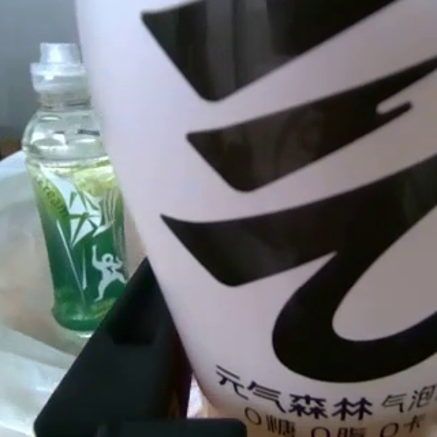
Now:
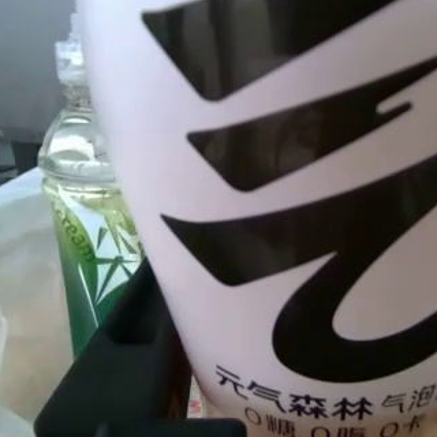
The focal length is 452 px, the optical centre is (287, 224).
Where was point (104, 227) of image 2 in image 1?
[74, 191]
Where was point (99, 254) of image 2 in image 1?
[71, 212]
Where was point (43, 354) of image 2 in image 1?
[25, 299]
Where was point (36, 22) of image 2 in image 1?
out of view
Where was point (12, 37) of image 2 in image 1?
out of view
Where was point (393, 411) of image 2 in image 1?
on the gripper
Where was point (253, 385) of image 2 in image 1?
on the gripper
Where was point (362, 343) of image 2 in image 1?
on the gripper
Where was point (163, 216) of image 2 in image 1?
on the gripper
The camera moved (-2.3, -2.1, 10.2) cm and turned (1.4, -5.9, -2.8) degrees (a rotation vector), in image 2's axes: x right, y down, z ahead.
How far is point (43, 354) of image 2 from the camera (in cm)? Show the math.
Same point in image 1: (25, 299)
Lens distortion: small
With the camera's turn undone = (25, 299) rotated by (-1.4, 5.9, 2.8) degrees = (80, 295)
Shift in y = 295 - 354 = -59 px
Pixels from centre = 295 - 224 = 71 px
Depth = (focal length * move down - pixels from centre * move ahead) / shift = (452 * (-2.1) - 71 * 10.2) / (-59) = (-949.2 - 724.2) / (-59) = -1673.4 / (-59) = 28.4 cm
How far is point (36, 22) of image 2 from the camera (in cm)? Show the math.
Same point in image 1: out of view, so can't triangulate
Estimated depth ~ 52.7 cm
